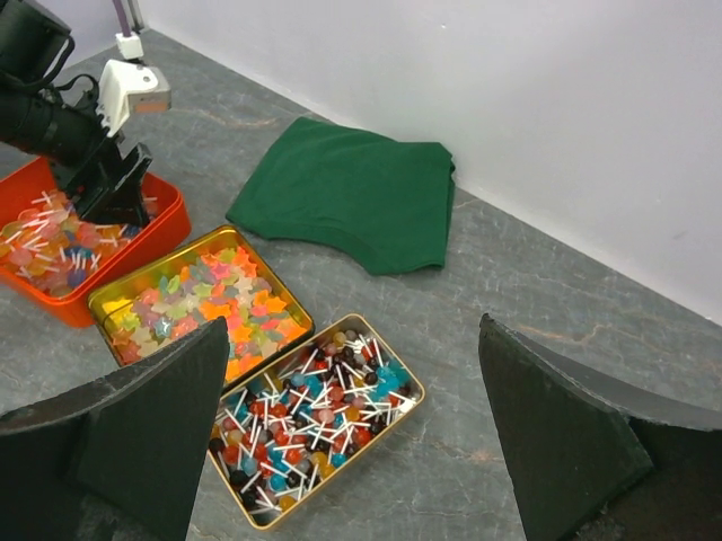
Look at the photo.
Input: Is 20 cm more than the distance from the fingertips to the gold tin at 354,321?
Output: no
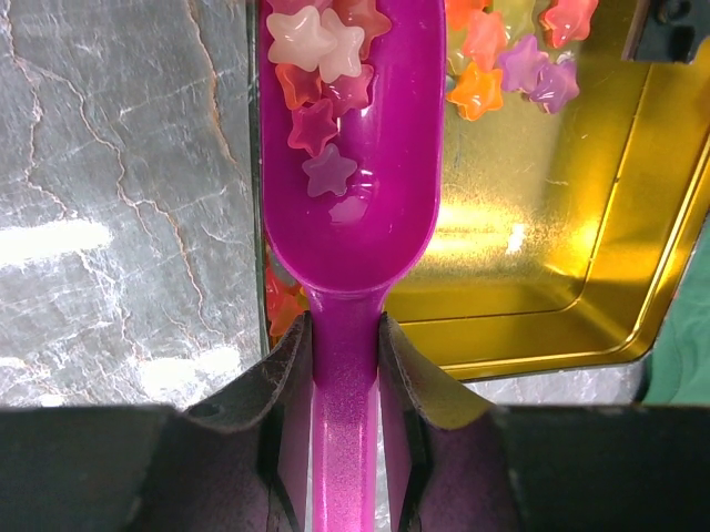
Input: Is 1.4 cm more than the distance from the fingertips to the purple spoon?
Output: no
